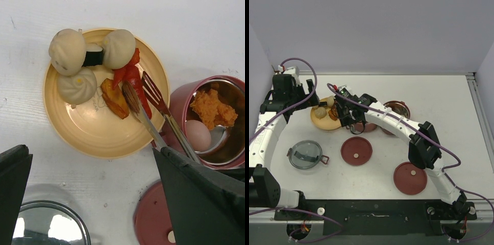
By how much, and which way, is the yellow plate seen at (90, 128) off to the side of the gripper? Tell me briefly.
For the yellow plate seen at (90, 128): 1.4 cm left.

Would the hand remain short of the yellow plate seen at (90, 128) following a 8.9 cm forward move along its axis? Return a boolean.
true

